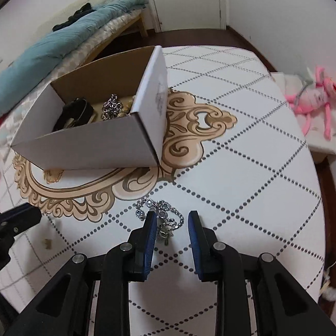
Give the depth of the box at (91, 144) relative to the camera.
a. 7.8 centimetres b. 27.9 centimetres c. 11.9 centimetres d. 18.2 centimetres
c.
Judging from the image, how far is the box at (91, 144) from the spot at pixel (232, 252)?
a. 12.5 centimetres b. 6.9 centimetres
a.
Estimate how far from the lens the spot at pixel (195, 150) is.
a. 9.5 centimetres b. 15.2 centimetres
b.
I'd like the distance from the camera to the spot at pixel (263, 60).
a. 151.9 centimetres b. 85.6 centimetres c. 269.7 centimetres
b.
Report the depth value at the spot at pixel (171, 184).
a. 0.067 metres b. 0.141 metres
b.
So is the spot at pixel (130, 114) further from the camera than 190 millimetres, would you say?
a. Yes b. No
b.
